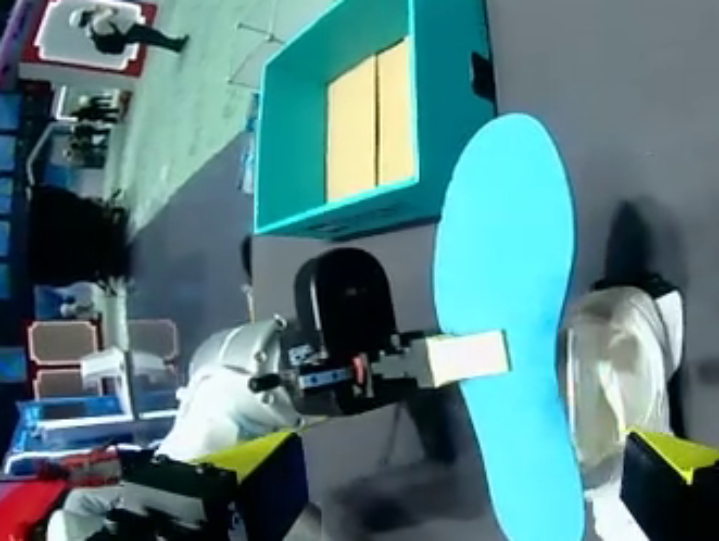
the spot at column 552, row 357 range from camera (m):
0.211
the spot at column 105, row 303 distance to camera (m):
6.913
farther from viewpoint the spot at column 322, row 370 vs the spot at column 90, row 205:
spot at column 90, row 205
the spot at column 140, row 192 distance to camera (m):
6.320
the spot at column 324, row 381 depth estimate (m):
0.265
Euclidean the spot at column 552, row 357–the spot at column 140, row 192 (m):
7.110
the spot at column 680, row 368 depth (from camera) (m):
0.343
